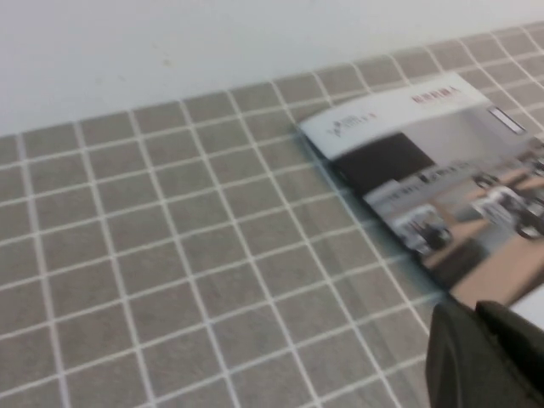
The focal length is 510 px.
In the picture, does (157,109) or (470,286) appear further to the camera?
(157,109)

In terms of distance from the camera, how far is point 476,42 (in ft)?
2.242

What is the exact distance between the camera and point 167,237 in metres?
0.435

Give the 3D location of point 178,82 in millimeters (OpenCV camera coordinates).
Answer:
(-94, -136, 540)

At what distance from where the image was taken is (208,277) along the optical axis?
1.350 ft

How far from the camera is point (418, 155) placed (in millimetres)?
517

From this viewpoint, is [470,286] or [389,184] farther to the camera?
[389,184]

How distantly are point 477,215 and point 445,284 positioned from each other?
91 millimetres

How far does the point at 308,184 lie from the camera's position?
490mm

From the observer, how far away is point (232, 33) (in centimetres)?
52.4

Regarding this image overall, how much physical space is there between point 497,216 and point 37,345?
0.395 m

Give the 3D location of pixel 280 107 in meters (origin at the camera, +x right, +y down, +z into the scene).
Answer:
(0.013, -0.114, 0.563)

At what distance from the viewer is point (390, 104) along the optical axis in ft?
1.878

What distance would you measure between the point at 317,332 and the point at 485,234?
181 mm

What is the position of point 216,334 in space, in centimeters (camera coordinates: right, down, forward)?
(-3.9, 9.1, 37.9)

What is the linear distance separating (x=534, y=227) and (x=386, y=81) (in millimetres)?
244

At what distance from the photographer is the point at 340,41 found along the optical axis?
0.593 m

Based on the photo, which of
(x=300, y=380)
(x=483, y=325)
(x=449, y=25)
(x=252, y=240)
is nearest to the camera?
(x=483, y=325)

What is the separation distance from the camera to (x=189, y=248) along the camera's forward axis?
429 mm

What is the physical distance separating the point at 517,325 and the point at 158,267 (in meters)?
0.346

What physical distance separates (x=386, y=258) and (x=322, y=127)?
0.167 metres

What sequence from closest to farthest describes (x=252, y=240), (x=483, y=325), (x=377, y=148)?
(x=483, y=325), (x=252, y=240), (x=377, y=148)

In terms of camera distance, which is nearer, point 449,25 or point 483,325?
point 483,325
